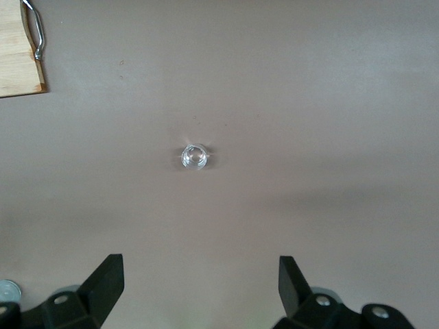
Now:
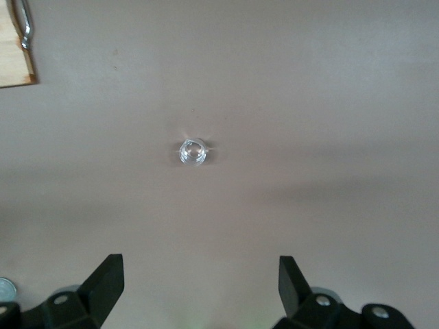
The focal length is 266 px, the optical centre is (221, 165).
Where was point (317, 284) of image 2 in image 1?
[317, 284]
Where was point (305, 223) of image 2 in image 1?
[303, 227]
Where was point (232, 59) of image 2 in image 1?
[232, 68]
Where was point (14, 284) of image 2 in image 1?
[19, 286]
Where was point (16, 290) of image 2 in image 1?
[21, 292]
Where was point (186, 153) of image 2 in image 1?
[188, 158]
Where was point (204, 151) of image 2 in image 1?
[205, 156]
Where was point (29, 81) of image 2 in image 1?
[40, 89]
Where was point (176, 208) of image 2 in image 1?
[178, 212]
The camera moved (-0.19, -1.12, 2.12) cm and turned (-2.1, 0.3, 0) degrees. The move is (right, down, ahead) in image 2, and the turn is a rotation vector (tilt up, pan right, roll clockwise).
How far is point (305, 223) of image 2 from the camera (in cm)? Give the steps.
Match in image 1: (303, 227)
Lens distortion: small
With the camera's turn undone = (303, 227) rotated by (2.1, -0.3, 0) degrees = (301, 217)
Disparity in y = 217 - 223 = -6 px, too small to triangulate
Depth by eye ≈ 59.0 cm
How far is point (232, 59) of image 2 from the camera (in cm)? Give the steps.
Match in image 1: (232, 68)
Lens distortion: small
With the camera's turn undone = (232, 68) rotated by (2.1, -0.3, 0) degrees = (231, 57)
Disparity in y = 57 - 59 = -2 px, too small to triangulate
Depth by eye ≈ 50.4 cm
